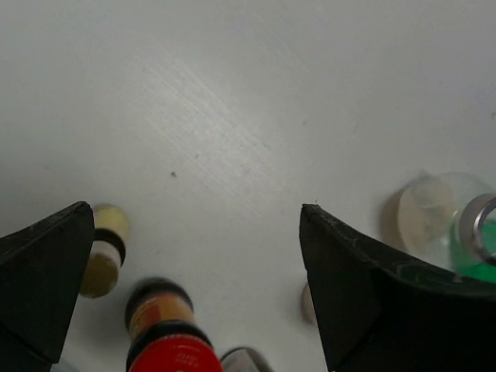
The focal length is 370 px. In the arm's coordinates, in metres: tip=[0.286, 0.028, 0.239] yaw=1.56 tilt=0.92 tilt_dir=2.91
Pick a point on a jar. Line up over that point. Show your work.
Jar: pixel (172, 360)
Spot straight below the gripper: (141, 187)
Error right in the image ≈ 0.007 m
Error up in the image ≈ -0.109 m
Image right, in the arm's axes = (cos(yaw), sin(yaw)) = (cos(1.56), sin(1.56)) = (0.011, 1.000)
Image up, in the arm's axes = (-sin(yaw), cos(yaw)) = (-1.000, 0.011)
Move = error right × image right + error up × image up = 0.007 × (0.011, 1.000) + (-0.109) × (-1.000, 0.011) = (0.109, 0.006) m
Target = tip + move = (0.286, 0.028) + (0.109, 0.006) = (0.395, 0.034) m
Distance to move = √(0.109² + 0.006²) = 0.109 m
Lined up to begin with (within 0.02 m)? 0.109 ≥ 0.02, so no
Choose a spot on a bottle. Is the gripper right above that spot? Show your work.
Bottle: pixel (458, 225)
Spot straight below the gripper: (141, 187)
Error right in the image ≈ 0.285 m
Error up in the image ≈ -0.036 m
Image right, in the arm's axes = (cos(yaw), sin(yaw)) = (cos(1.56), sin(1.56)) = (0.011, 1.000)
Image up, in the arm's axes = (-sin(yaw), cos(yaw)) = (-1.000, 0.011)
Move = error right × image right + error up × image up = 0.285 × (0.011, 1.000) + (-0.036) × (-1.000, 0.011) = (0.039, 0.285) m
Target = tip + move = (0.286, 0.028) + (0.039, 0.285) = (0.325, 0.313) m
Distance to move = √(0.039² + 0.285²) = 0.288 m
Lined up (within 0.02 m)? 0.288 ≥ 0.02, so no
